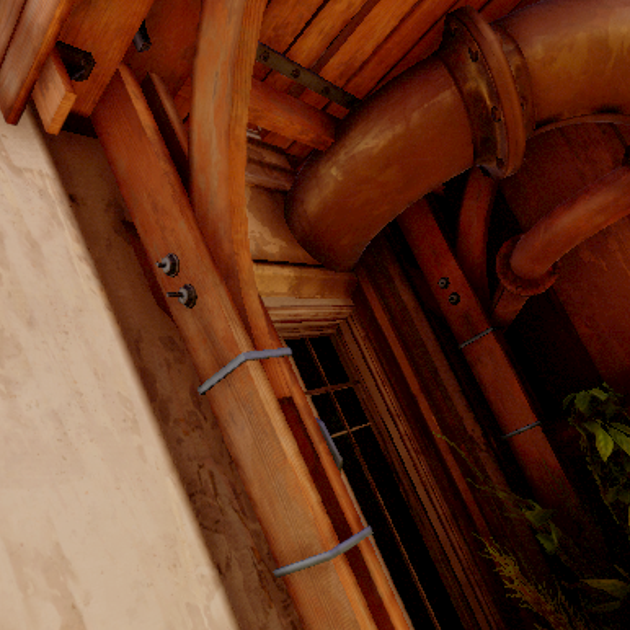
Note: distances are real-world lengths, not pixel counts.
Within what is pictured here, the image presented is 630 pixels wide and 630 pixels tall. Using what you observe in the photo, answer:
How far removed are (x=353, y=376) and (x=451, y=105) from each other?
148 cm

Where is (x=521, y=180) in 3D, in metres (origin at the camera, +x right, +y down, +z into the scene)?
(1.14, -0.72, 2.96)

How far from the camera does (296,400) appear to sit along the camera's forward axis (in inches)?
59.7

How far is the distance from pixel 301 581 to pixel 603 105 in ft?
7.76

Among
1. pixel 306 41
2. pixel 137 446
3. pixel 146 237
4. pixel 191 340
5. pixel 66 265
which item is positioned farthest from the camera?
pixel 306 41

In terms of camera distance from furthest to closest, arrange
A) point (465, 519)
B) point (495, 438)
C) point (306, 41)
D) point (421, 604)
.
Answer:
point (495, 438)
point (465, 519)
point (421, 604)
point (306, 41)

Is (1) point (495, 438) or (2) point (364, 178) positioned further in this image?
(1) point (495, 438)

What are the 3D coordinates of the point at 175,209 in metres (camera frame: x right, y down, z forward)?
(-0.40, -0.29, 1.63)

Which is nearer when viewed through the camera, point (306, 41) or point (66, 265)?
point (66, 265)

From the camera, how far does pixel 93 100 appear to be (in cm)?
180

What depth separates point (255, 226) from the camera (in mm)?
2711

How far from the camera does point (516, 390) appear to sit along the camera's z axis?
2805 millimetres

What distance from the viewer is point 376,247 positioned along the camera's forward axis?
3308mm

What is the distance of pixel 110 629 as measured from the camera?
1.05 meters

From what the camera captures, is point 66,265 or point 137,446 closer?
point 137,446

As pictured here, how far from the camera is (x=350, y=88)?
2.62 m

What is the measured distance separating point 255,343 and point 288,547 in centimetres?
58

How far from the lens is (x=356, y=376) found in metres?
3.08

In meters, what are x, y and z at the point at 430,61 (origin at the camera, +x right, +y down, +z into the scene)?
(0.51, -1.08, 2.45)

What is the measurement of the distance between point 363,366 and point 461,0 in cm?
179

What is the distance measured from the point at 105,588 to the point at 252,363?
2.17ft

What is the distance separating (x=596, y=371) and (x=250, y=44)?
2.22 meters

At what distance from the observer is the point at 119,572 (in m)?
1.13
